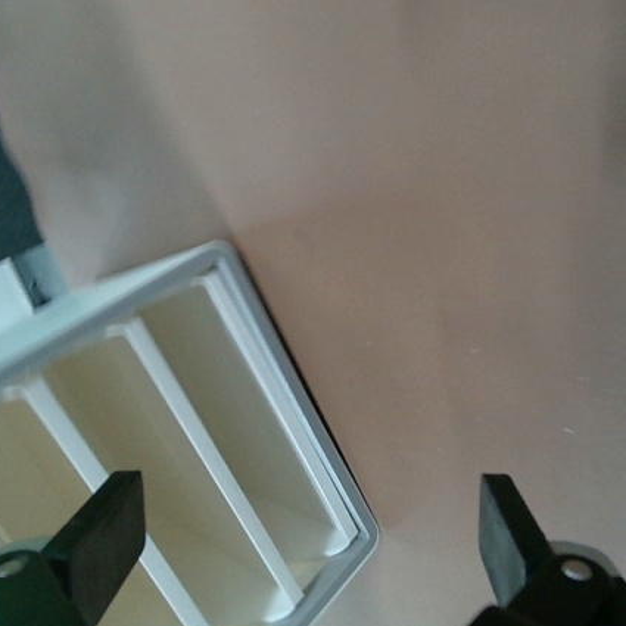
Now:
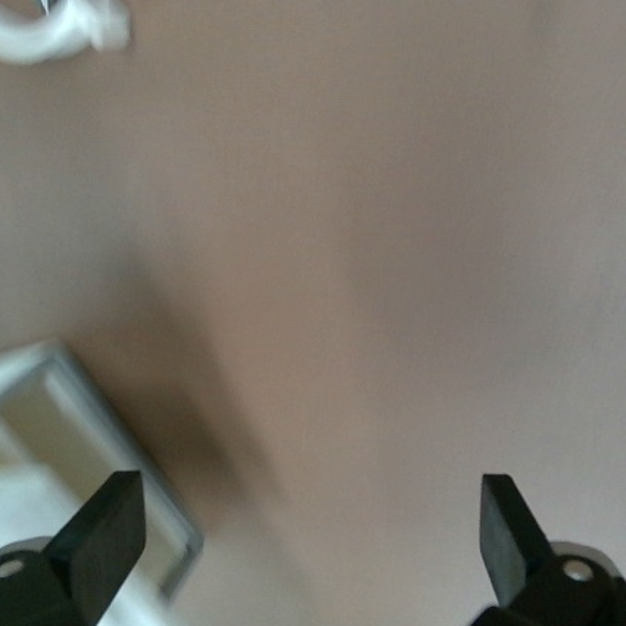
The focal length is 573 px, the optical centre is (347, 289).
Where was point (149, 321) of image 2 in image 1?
[343, 217]
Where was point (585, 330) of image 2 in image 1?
out of view
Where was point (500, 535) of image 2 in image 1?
on the gripper
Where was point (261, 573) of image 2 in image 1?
[441, 599]
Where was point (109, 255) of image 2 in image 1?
[300, 108]
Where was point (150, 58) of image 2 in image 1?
out of view
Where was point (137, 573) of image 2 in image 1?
[286, 556]
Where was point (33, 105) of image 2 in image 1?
out of view
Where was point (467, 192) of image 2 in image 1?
out of view
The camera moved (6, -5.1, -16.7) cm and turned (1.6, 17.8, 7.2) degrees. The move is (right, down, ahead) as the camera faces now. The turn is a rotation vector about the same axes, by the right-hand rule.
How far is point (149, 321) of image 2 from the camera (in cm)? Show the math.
Match in image 1: (343, 217)
Lens distortion: small
With the camera's turn undone = (343, 217) rotated by (-1.6, -17.8, -7.2) degrees = (151, 243)
Disparity in y = 243 − 321 = -78 px
Pixels from centre = 243 − 289 = -46 px
Depth = (focal length × move down − pixels from centre × move ahead) / disparity = (573 × (-5.1) − (-46) × (-16.7)) / (-78) = (-2922.3 − 768.2) / (-78) = -3690.5 / (-78) = 47.3 cm
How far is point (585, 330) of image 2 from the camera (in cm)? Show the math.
Match in image 1: out of view, so can't triangulate
Depth ≈ 32.0 cm
